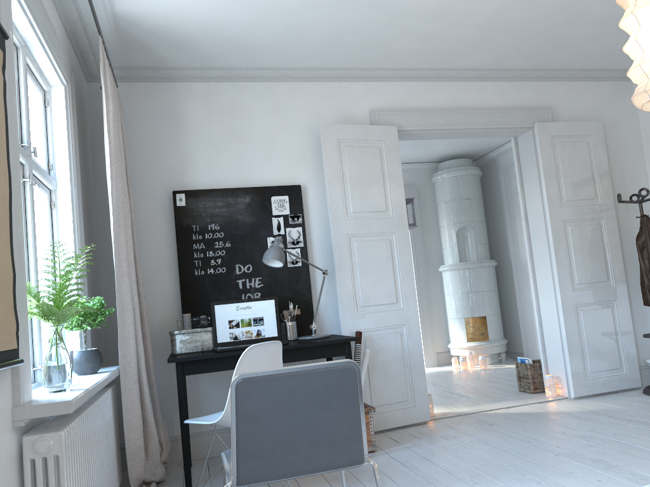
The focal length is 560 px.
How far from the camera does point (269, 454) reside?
1797 mm

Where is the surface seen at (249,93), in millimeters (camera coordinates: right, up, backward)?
(-580, 1238, -4341)

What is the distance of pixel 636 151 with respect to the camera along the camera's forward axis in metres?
5.13

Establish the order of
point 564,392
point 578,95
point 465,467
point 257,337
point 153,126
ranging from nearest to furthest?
1. point 465,467
2. point 257,337
3. point 153,126
4. point 564,392
5. point 578,95

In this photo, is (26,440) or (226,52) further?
(226,52)

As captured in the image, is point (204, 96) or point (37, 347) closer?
point (37, 347)

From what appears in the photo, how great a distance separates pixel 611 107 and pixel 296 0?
10.8ft

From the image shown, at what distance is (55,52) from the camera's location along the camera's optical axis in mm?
2875

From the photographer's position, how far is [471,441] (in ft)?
12.1

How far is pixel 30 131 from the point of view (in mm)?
2633

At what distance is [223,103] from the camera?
4.28 metres

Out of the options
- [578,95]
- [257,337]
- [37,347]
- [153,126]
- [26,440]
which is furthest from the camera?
[578,95]

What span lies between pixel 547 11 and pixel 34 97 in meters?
3.30

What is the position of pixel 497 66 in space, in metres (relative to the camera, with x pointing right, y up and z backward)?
(1.44, 1.57, -4.72)

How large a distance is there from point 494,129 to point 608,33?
1.07 m

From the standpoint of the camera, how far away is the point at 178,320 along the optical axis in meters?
3.78

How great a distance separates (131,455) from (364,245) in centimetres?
215

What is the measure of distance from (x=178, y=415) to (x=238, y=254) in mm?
1208

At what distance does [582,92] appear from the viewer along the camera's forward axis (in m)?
5.07

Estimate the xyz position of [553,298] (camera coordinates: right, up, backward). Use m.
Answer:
(1.95, -0.38, -4.79)

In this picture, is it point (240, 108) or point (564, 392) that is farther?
point (564, 392)

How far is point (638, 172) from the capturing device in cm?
511

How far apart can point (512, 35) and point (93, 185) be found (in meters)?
3.23
